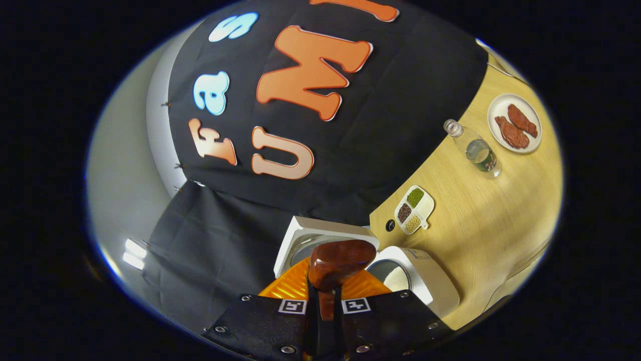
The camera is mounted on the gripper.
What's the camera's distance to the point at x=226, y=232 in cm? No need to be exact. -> approx. 82 centimeters
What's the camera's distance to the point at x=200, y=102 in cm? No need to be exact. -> approx. 45 centimeters
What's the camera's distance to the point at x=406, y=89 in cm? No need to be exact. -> approx. 36 centimeters
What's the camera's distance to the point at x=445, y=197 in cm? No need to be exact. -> approx. 37 centimeters
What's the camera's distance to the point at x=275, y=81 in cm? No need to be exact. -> approx. 40 centimeters
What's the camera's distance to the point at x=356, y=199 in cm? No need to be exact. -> approx. 79 centimeters
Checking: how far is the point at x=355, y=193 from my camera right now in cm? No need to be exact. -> approx. 76 centimeters
